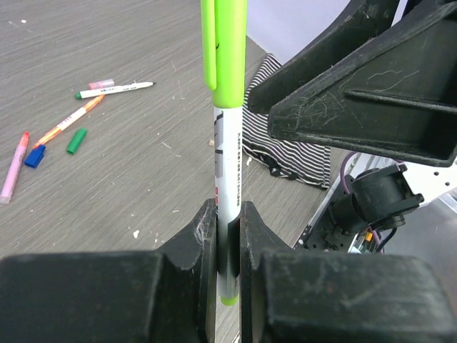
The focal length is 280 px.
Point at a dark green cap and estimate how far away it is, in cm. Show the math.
Pixel: (76, 140)
Edge pixels: (69, 153), (84, 128)
Size in the image = sqrt((84 - 69)^2 + (153 - 128)^2) = 29 px
Real size: about 4.3 cm
Depth = focal length * real size / size in the image = 280 * 4.3 / 29 = 41.5 cm
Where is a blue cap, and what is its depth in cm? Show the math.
Pixel: (35, 156)
Edge pixels: (28, 166), (43, 144)
Size in the image = sqrt((43 - 28)^2 + (166 - 144)^2) = 27 px
Real size: about 3.5 cm
Depth = focal length * real size / size in the image = 280 * 3.5 / 27 = 36.3 cm
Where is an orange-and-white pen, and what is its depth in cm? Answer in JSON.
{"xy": [68, 123], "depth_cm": 41.1}
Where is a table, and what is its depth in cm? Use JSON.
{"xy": [143, 179], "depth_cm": 42.0}
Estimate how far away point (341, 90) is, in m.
0.12
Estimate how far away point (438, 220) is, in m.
0.61
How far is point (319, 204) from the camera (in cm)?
51.7
